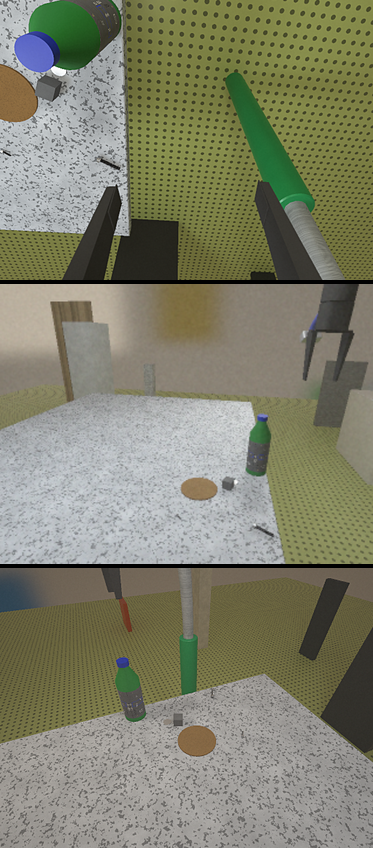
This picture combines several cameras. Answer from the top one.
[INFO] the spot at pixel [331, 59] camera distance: 117.3cm
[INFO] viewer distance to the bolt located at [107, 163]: 49.8cm
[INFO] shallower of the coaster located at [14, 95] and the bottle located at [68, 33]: the bottle
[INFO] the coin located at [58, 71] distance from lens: 40.0cm
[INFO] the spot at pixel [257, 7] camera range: 104.8cm
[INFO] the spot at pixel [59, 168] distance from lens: 51.4cm
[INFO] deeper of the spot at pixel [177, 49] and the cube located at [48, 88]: the spot at pixel [177, 49]
